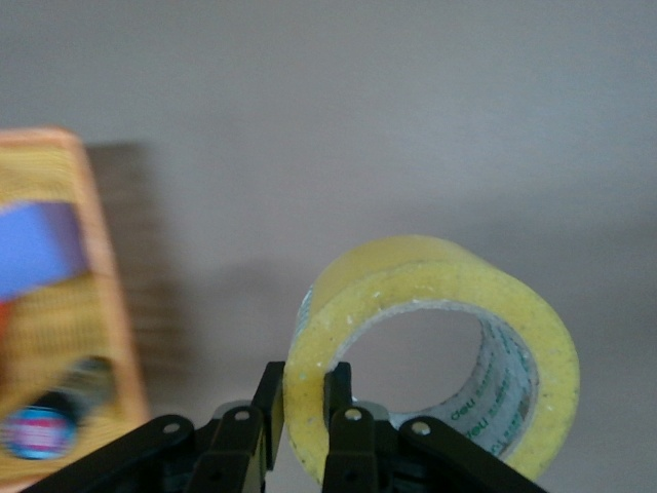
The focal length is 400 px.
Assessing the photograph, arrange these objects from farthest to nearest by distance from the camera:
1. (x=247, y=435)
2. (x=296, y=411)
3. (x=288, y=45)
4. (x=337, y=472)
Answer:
(x=288, y=45), (x=296, y=411), (x=247, y=435), (x=337, y=472)

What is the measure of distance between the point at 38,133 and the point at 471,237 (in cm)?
37.9

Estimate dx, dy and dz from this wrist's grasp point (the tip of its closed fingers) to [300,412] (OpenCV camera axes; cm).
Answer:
(-0.1, -0.2, -1.6)

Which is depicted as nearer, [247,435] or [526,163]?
[247,435]

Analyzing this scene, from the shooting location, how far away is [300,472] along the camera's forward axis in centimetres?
41.5

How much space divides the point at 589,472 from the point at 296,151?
0.48 meters

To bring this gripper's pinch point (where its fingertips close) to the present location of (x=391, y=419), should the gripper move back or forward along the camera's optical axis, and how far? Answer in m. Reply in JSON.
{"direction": "forward", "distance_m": 0.036}

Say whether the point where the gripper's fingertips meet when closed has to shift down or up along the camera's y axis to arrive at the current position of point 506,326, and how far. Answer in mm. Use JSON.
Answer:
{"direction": "up", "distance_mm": 35}

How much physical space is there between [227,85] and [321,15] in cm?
10.8

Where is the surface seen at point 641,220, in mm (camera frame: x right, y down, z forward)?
(325, -32, 414)

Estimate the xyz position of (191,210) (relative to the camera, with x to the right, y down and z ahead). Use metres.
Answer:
(-0.131, -0.038, 0.370)

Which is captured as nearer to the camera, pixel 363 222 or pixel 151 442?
pixel 151 442

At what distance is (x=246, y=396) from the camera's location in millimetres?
396

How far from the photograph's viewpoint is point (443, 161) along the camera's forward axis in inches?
15.32

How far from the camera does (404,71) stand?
1.230 ft

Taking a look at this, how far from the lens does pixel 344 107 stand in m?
0.37

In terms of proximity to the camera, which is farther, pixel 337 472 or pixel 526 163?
pixel 526 163

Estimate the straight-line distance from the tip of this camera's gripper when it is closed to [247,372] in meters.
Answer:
0.25

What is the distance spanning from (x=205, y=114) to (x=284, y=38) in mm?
100

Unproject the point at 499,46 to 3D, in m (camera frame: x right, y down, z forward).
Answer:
(0.162, -0.197, 0.380)

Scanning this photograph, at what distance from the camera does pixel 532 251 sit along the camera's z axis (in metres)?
0.41

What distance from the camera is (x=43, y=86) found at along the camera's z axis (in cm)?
34.5

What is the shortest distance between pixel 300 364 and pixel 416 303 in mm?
48

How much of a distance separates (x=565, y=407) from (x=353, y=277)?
94 mm

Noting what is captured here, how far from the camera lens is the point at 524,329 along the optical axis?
0.467 feet

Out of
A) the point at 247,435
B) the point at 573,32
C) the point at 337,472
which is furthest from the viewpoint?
the point at 573,32

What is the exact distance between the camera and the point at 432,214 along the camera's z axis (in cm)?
39.4
